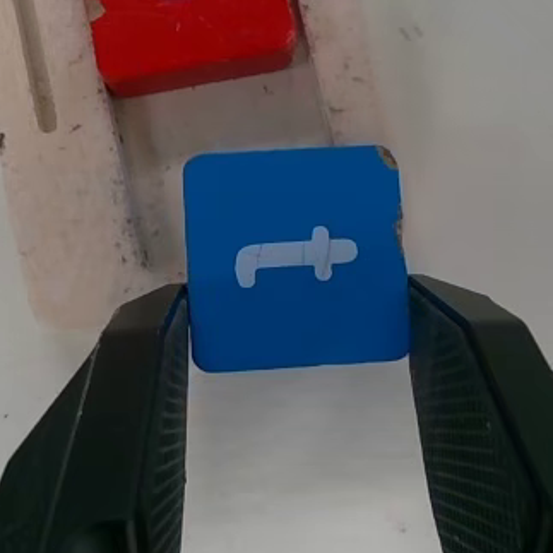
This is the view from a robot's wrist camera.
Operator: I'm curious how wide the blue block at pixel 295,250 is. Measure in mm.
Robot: Something like 30 mm.
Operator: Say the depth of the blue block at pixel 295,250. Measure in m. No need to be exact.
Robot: It's about 0.10 m away.
